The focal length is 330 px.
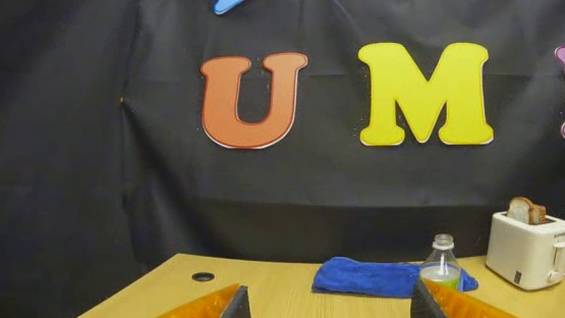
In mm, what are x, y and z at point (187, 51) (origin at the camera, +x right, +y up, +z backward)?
(-293, 363, -906)

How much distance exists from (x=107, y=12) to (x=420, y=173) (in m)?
1.058

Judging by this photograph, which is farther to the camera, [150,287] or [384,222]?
[384,222]

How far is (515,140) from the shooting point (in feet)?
2.076

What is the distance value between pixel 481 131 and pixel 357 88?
325 millimetres

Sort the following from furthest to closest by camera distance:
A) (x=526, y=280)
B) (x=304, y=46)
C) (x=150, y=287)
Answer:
(x=304, y=46) > (x=150, y=287) > (x=526, y=280)

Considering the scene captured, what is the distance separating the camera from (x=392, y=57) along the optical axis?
0.728 meters

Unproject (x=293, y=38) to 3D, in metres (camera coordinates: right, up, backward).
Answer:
(0.024, 0.371, -0.828)

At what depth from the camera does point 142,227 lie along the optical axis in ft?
2.907

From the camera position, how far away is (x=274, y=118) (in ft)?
2.661

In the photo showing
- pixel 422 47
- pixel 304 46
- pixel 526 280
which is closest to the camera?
pixel 526 280

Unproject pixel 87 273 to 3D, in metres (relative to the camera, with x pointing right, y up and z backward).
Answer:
(-0.555, -0.357, -0.737)

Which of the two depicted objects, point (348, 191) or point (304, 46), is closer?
point (348, 191)

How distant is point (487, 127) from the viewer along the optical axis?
660 mm

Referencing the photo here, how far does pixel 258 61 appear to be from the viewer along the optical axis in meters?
0.847

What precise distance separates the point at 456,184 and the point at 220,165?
0.587 metres

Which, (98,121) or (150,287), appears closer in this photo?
(150,287)

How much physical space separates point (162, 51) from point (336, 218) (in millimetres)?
750

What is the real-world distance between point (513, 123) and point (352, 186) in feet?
1.436

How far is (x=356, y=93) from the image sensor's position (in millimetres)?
757

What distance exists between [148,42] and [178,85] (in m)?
0.223

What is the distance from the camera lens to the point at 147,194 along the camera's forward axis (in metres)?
0.896

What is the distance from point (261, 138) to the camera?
0.813m
